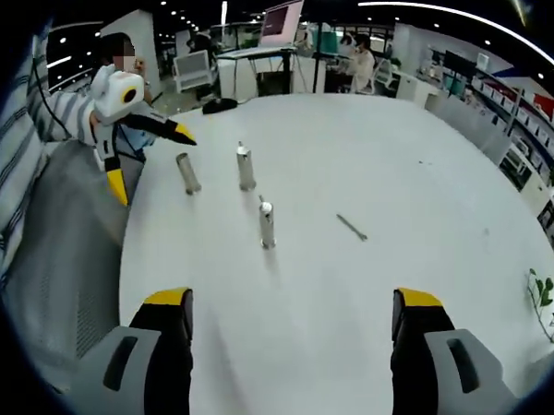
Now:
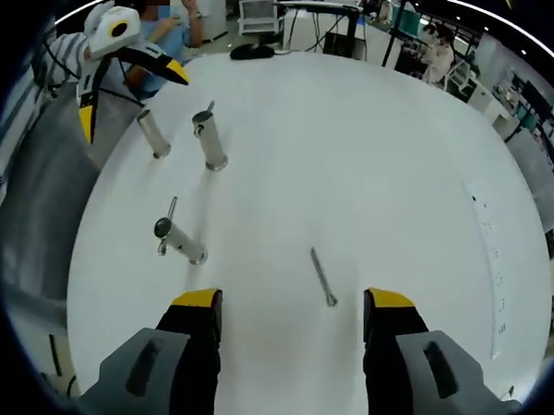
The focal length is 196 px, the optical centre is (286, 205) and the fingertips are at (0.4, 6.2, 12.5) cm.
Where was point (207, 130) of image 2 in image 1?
[246, 159]
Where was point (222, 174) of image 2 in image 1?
[255, 192]
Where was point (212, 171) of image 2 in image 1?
[247, 191]
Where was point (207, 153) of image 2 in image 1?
[241, 177]
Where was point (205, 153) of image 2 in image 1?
[240, 177]
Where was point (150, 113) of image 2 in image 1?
[186, 156]
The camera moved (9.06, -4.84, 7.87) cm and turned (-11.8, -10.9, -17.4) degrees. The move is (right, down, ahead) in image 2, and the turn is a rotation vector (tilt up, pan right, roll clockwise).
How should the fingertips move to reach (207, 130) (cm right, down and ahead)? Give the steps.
Same point in image 1: (246, 159)
Lens distortion: too large to triangulate
Depth ≈ 15.3 cm
Right of the camera ≈ -7.0 cm
Down from the camera ≈ -6.6 cm
Offset = (right, down, depth) - fingertips = (-7.0, -6.6, 15.3) - (0.4, 6.2, 12.5) = (-7.4, -12.8, 2.8) cm
Would the fingertips close on that exact spot? no
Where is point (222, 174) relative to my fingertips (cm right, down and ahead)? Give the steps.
Same point in image 1: (255, 192)
Lens distortion: small
With the camera's turn undone = (255, 192) rotated by (11.8, 10.9, 17.4) degrees = (303, 148)
Disparity in x = 303 - 222 = 81 px
Pixels from centre = 303 - 286 = 17 px
Depth = (focal length · move right - pixels from centre · move ahead) / disparity = (196 · 9.06 - 17 · 7.87) / 81 = (1775.76 - 133.79) / 81 = 1641.97 / 81 = 20.3 cm
Right of the camera ≈ -6.9 cm
Down from the camera ≈ -3.4 cm
Offset = (right, down, depth) - fingertips = (-6.9, -3.4, 20.3) - (0.4, 6.2, 12.5) = (-7.3, -9.6, 7.8) cm
Would the fingertips close on that exact spot? no
